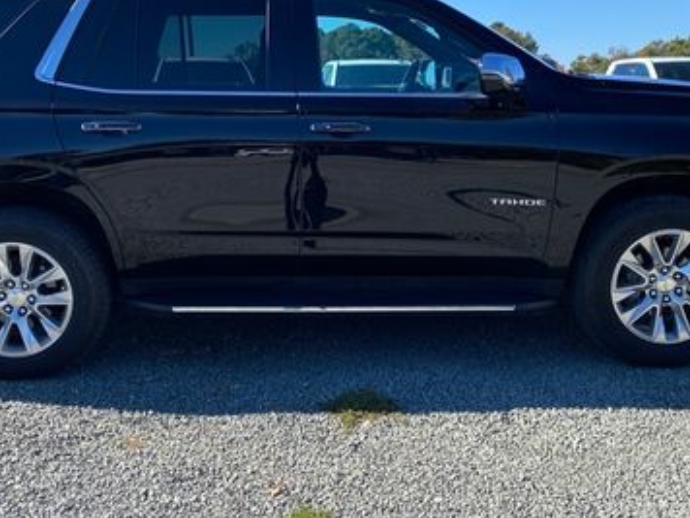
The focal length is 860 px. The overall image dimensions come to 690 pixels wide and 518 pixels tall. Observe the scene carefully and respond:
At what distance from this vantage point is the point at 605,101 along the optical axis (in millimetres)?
4214

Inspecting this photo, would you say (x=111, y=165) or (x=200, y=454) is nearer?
(x=200, y=454)

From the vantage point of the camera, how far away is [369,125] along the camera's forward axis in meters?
4.09

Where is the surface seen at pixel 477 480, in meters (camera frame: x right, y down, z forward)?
(0.48, 0.80, 3.20)

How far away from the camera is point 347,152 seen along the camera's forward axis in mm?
4094

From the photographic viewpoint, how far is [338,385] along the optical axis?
411 cm

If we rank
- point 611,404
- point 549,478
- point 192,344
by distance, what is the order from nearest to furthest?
point 549,478, point 611,404, point 192,344

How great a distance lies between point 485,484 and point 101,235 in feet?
7.19

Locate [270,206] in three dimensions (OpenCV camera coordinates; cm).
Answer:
(-36, -25, 412)

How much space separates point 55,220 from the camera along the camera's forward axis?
4.12 meters

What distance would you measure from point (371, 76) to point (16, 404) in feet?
7.56

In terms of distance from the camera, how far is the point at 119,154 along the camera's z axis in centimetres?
403

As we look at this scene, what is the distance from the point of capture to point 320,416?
376 cm

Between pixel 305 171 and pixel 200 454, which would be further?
pixel 305 171

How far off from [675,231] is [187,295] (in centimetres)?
241

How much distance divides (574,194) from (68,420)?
2567 millimetres

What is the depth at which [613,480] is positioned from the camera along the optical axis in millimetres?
3219

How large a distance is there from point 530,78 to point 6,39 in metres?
2.56

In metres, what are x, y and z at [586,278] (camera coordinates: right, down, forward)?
(1.19, 0.09, 4.30)

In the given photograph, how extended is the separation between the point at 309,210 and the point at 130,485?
157cm

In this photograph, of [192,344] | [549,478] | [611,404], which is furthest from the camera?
[192,344]

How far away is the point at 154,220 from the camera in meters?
4.10

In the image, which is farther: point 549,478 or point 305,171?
point 305,171
